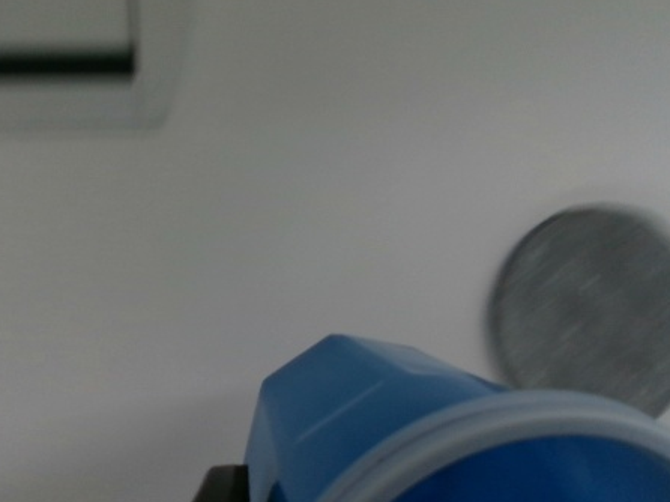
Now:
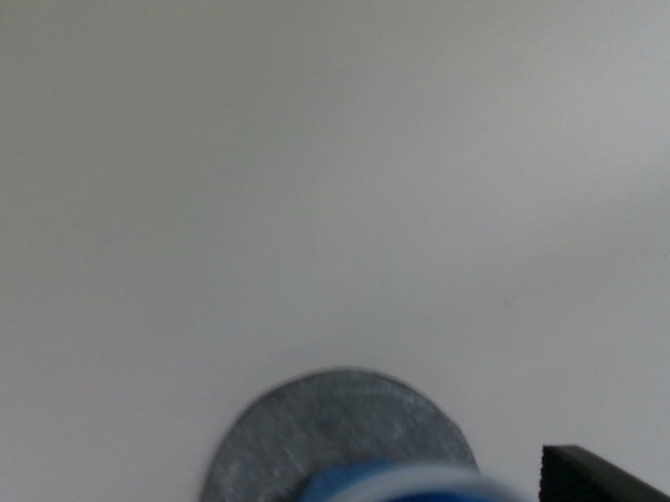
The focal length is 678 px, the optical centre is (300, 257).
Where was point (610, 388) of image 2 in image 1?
out of view
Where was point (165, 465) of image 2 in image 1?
[498, 209]
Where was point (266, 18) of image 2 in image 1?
out of view
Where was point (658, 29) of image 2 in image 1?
out of view
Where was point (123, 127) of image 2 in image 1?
out of view
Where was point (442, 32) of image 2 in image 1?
out of view
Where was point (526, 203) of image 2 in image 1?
out of view
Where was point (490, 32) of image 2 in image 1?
out of view
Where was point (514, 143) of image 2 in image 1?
out of view
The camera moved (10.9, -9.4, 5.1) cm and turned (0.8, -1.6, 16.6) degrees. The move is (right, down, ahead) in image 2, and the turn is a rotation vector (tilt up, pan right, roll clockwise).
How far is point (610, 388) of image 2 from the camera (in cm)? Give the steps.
In image 1: out of view, so can't triangulate
Depth ~ 20.5 cm
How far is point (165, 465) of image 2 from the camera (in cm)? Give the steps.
In image 1: (498, 209)
Lens distortion: small
Without the rotation = (498, 209) rotated by (-0.8, 1.6, -16.6) degrees = (497, 160)
Parallax in x = 497 - 165 = 332 px
Pixels from centre = 497 - 300 = 197 px
Depth = (focal length * move right - pixels from centre * move ahead) / parallax = (678 * 10.9 - 197 * 5.1) / 332 = (7390.2 - 1004.7) / 332 = 6385.5 / 332 = 19.2 cm
